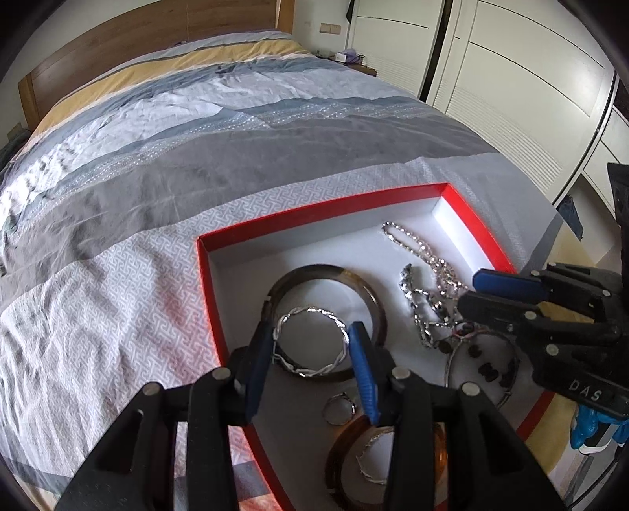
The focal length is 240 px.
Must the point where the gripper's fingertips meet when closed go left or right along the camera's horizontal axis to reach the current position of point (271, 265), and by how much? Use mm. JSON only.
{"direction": "left", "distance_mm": 27}

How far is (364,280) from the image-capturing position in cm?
16.4

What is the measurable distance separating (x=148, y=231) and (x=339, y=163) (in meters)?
0.196

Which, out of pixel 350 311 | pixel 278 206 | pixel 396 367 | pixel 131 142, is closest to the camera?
pixel 396 367

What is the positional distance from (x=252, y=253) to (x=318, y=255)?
46 millimetres

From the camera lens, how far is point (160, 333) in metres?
0.128

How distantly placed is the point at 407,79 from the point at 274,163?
144.2 cm

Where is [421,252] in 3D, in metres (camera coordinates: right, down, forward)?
(0.088, -0.010, 0.179)

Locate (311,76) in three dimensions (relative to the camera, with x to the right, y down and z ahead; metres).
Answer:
(-0.001, -0.520, 0.521)

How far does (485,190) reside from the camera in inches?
9.81

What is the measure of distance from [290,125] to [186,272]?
250mm

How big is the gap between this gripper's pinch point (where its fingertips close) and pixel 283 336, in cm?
2.0

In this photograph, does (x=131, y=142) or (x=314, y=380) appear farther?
(x=131, y=142)

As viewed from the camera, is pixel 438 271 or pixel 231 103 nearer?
pixel 438 271

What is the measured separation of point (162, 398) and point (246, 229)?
0.103 m

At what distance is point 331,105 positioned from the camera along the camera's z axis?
364 millimetres

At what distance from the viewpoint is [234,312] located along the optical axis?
0.142m

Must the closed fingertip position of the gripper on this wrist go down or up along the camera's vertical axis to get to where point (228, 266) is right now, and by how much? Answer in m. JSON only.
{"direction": "up", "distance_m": 0.034}

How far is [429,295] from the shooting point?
16.0 cm

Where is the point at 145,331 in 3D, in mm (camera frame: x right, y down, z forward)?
(-108, 44, 126)

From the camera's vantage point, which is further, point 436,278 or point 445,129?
point 445,129

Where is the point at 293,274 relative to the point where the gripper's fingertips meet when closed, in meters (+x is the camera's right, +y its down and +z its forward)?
(-0.011, -0.029, 0.023)

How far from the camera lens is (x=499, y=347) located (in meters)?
0.140

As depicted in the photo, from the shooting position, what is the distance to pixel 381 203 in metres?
0.170

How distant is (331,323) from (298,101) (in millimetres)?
395

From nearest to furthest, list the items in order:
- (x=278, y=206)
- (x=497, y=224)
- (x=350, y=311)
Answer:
1. (x=350, y=311)
2. (x=278, y=206)
3. (x=497, y=224)

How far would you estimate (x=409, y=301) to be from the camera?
0.159 metres
